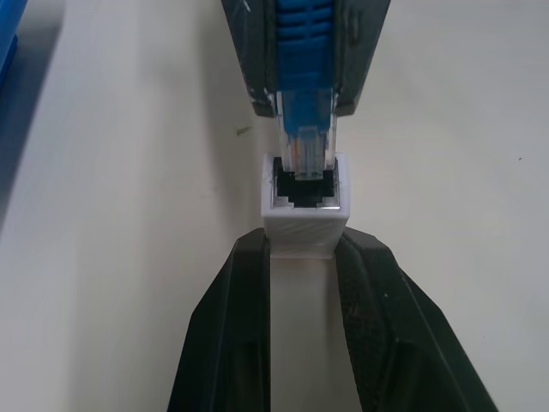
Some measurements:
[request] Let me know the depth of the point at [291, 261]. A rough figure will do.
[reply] 4 inches
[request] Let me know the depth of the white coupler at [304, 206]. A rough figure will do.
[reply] 3 inches
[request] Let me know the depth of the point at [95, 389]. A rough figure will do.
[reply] 4 inches
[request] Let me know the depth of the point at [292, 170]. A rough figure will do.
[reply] 3 inches
